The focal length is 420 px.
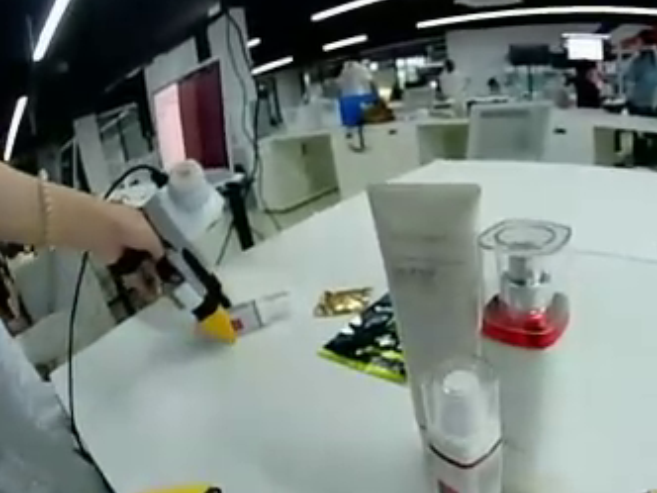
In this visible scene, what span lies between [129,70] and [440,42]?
567.3cm

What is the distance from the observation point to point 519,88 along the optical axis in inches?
196.67

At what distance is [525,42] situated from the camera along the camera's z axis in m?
4.872

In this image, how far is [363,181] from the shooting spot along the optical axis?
317.6 cm

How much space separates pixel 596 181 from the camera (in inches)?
32.12

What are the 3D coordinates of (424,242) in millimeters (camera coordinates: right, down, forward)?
(47, -2, 200)

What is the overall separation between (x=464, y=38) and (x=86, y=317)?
5.760m

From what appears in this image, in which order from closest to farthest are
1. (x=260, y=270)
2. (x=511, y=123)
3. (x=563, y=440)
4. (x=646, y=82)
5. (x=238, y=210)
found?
1. (x=563, y=440)
2. (x=260, y=270)
3. (x=238, y=210)
4. (x=511, y=123)
5. (x=646, y=82)

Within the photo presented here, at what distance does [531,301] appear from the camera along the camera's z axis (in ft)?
0.551

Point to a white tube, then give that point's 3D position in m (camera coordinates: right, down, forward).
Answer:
[422, 272], at (0.047, 0.013, 0.206)

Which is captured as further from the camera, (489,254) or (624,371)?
(624,371)

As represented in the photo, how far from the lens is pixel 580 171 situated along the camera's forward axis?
92.4 cm

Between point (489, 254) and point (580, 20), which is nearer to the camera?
point (489, 254)

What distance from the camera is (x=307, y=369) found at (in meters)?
0.396

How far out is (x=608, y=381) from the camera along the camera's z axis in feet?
0.896

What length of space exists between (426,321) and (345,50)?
19.453 feet

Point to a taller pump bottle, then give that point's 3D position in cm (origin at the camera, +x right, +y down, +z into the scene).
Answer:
[523, 343], at (8.6, 4.2, 16.7)

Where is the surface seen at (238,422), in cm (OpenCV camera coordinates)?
(-8.5, 15.2, 34.4)

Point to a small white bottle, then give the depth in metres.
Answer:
(464, 452), 0.156 metres

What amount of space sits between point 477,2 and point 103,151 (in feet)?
16.935
